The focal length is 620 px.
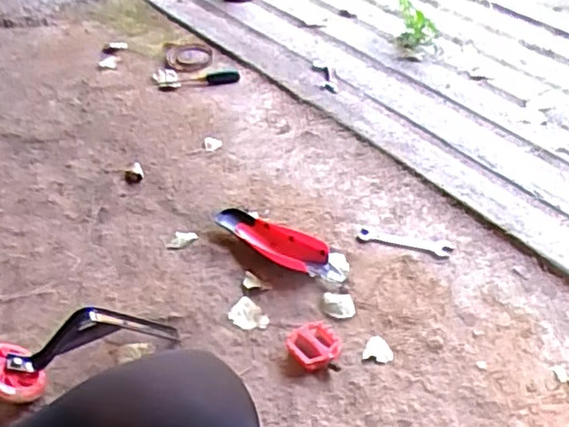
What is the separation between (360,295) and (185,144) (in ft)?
2.053

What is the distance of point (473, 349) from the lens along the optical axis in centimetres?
99.3

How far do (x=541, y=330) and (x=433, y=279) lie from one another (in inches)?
7.92

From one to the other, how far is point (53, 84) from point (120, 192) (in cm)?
54.6

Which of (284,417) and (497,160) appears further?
(497,160)

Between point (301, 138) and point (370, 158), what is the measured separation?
18.3 centimetres

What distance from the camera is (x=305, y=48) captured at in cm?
178.4

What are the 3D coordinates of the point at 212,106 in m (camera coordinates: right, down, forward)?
(-0.188, -0.280, 1.644)

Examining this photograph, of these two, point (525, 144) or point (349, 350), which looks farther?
point (525, 144)

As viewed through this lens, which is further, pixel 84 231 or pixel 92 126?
pixel 92 126

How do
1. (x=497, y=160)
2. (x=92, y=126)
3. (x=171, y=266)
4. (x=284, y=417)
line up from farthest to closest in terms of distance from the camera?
(x=92, y=126), (x=497, y=160), (x=171, y=266), (x=284, y=417)

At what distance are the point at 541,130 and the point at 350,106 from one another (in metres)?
0.442

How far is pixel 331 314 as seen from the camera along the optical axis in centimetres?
106.8

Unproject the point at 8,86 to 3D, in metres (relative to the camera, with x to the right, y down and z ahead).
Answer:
(-0.732, -0.337, 1.706)

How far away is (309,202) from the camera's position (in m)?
1.287

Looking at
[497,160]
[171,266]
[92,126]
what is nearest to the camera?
[171,266]

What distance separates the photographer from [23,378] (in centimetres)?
92.3

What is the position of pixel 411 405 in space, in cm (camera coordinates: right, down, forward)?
(19.1, 28.8, 92.8)

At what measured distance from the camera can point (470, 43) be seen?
5.283 ft

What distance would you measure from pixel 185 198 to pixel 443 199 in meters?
0.527

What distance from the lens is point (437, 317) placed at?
3.443ft

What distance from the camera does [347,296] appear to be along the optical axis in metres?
1.088

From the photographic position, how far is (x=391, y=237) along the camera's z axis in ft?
3.904
